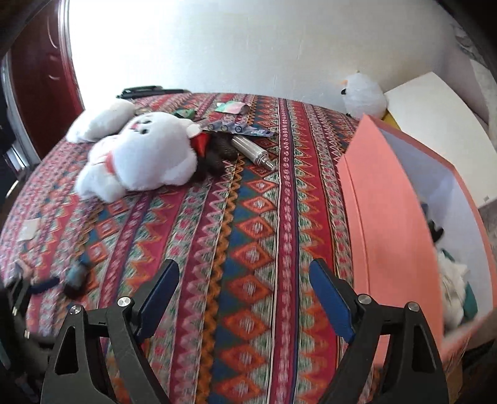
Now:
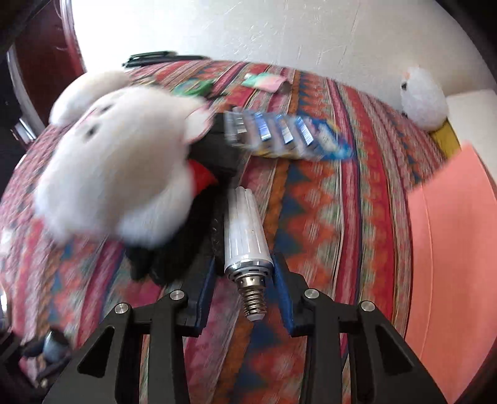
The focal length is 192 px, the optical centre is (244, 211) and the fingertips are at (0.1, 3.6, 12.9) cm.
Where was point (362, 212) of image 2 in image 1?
[295, 175]
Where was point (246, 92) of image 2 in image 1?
[219, 115]
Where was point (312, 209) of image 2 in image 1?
[261, 175]
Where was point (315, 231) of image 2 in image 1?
[262, 185]
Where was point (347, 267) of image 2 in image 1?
[286, 202]
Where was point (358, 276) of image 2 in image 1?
[296, 206]
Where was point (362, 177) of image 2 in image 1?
[296, 157]
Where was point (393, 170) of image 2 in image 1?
[324, 151]
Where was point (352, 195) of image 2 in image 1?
[287, 166]
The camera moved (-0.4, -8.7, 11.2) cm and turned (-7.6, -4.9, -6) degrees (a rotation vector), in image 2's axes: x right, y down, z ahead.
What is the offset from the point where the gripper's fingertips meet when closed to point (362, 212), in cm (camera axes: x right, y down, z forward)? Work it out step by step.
In image 1: (295, 175)
Lens distortion: significant, but it mostly cancels in the depth
With the camera's turn undone = (295, 175) rotated by (7.6, 4.9, 6) degrees = (320, 153)
Parallax in y = 153 − 212 = -59 px
Pixels from centre = 153 − 211 = -58 px
Depth = (focal length × move down − pixels from centre × move ahead) ÷ parallax = (192 × (-8.7) − (-58) × 11.2) ÷ (-59) = (-1670.4 − (-649.6)) ÷ (-59) = -1020.8 ÷ (-59) = 17.3 cm
Right of the camera ≈ 12.3 cm
Down from the camera ≈ 0.1 cm
Offset = (right, down, depth) − fingertips = (12.3, 0.1, 17.3) − (0.1, 3.6, 12.9) = (12.2, -3.5, 4.4) cm
Would closing now pinch that exact spot? no
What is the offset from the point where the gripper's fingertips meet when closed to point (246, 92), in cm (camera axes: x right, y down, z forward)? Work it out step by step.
In image 1: (219, 115)
Lens distortion: too large to triangulate
Depth by eye ≈ 25.7 cm
Right of the camera ≈ 0.3 cm
Down from the camera ≈ -18.4 cm
Offset = (right, down, depth) − fingertips = (0.3, -18.4, 25.7) − (0.1, 3.6, 12.9) = (0.2, -22.0, 12.8) cm
Would closing now pinch that exact spot? no
